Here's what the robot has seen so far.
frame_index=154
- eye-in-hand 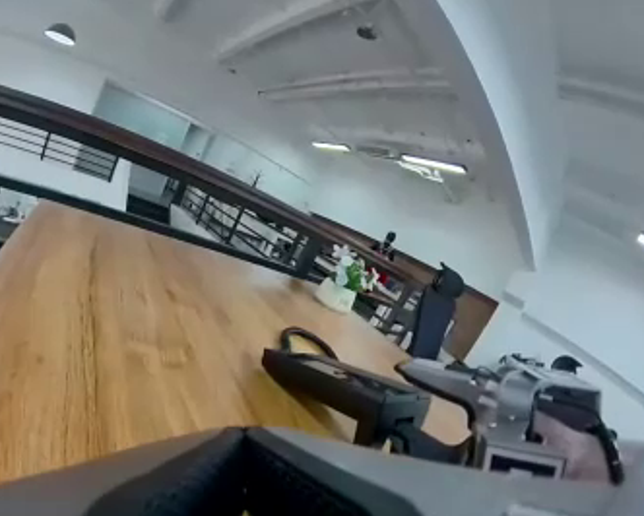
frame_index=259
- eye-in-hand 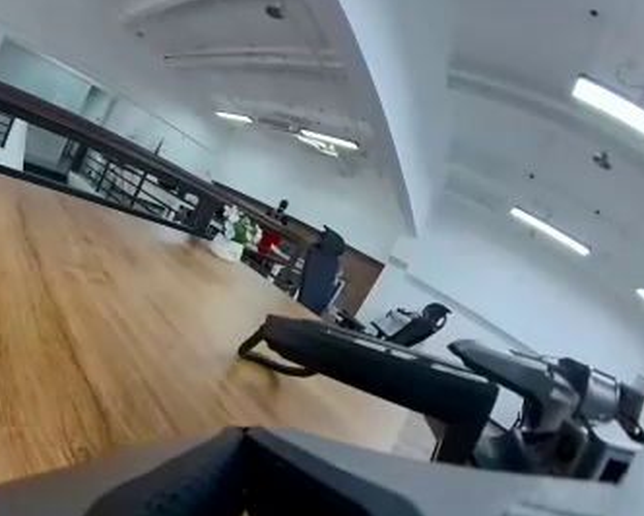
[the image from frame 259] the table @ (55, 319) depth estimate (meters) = 0.2
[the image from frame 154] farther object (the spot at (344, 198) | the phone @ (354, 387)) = spot at (344, 198)
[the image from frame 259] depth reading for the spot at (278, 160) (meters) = 6.1
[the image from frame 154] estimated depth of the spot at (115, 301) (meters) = 0.3
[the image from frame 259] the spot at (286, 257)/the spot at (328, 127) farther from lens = spot at (328, 127)
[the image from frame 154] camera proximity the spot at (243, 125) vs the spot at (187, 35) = spot at (187, 35)
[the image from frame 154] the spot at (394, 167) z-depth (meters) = 6.0
